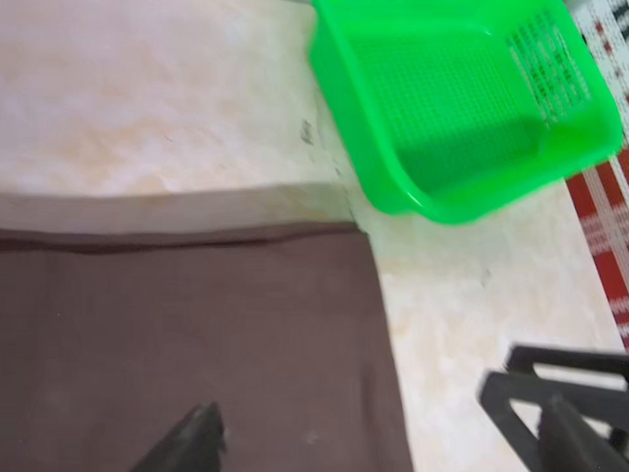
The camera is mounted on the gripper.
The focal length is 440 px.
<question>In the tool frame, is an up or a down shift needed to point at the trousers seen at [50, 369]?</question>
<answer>down</answer>
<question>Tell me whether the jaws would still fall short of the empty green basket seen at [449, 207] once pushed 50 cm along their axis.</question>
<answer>no</answer>
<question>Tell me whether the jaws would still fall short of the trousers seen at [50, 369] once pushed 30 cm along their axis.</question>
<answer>no</answer>
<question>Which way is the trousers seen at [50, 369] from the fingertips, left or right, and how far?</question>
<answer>0.188 m to the left</answer>
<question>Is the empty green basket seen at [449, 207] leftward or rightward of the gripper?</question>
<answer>right</answer>
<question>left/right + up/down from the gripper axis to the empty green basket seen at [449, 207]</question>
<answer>0.058 m to the right and 0.088 m down</answer>
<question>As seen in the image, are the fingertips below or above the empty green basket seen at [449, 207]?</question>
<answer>below</answer>
